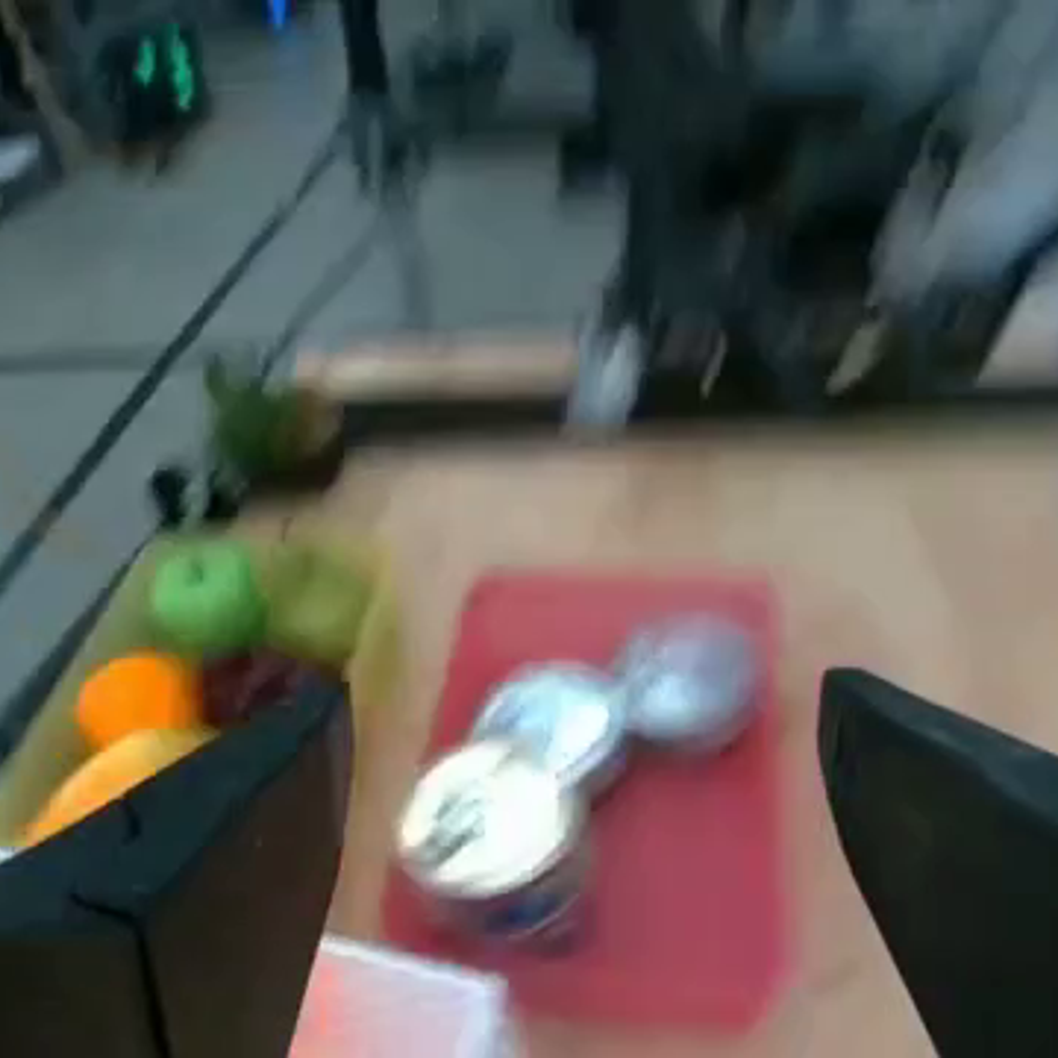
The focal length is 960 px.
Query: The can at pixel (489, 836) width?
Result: 3.4 inches
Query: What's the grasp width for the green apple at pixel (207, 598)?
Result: 2.9 inches
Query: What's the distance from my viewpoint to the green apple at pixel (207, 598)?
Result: 23.8 inches
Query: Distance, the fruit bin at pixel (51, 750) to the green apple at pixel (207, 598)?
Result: 5.0 inches
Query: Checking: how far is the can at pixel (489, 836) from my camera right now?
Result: 16.5 inches
